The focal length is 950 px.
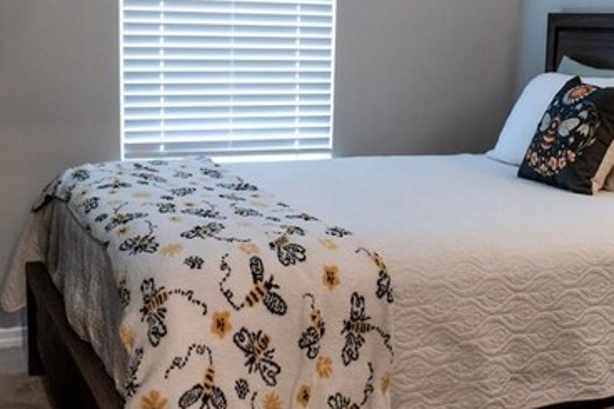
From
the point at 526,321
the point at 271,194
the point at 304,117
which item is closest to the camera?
the point at 526,321

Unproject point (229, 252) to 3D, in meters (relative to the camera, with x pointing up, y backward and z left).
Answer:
(-0.10, -2.09, 0.17)

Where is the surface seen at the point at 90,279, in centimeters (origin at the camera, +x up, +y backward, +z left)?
(-19, -247, 55)

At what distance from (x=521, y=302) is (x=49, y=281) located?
5.03 ft

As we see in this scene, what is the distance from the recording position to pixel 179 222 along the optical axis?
7.56 ft

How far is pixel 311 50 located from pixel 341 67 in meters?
0.15

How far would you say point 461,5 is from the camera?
418 centimetres

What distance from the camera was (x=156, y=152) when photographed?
150 inches

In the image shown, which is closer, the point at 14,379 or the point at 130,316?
the point at 130,316

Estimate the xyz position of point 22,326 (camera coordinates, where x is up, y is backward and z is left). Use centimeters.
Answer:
(-46, -370, 108)

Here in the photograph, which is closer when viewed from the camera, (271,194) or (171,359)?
(171,359)

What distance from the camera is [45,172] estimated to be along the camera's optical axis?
11.9ft

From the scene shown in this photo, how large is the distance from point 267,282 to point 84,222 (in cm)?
75

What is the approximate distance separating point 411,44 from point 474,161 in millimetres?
796

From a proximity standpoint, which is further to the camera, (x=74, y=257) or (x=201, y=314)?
(x=74, y=257)

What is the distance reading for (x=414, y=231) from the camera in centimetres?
239

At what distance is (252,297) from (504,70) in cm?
261

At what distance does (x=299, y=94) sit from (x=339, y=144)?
29cm

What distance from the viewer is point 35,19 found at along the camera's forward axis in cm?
352

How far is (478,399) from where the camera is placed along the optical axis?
228 cm

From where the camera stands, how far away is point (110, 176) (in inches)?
114

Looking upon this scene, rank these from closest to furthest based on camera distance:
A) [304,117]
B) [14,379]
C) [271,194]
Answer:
[271,194] → [14,379] → [304,117]
